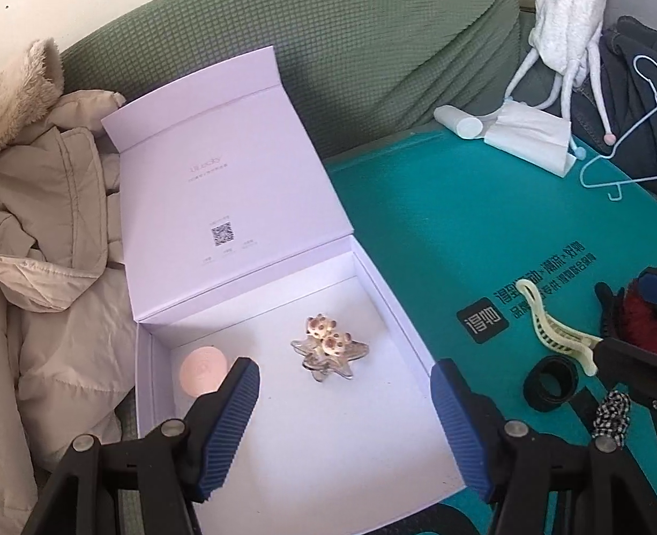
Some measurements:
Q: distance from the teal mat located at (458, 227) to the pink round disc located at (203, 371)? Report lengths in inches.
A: Roughly 12.0 inches.
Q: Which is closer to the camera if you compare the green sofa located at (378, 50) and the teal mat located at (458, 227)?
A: The teal mat.
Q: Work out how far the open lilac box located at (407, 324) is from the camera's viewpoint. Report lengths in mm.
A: Roughly 227 millimeters.
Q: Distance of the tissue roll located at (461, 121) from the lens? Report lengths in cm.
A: Roughly 43.3 centimeters.
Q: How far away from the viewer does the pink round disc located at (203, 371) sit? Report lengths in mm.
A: Roughly 268 millimeters.
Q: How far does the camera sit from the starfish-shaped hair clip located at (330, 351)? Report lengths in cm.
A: Roughly 24.3 centimeters.
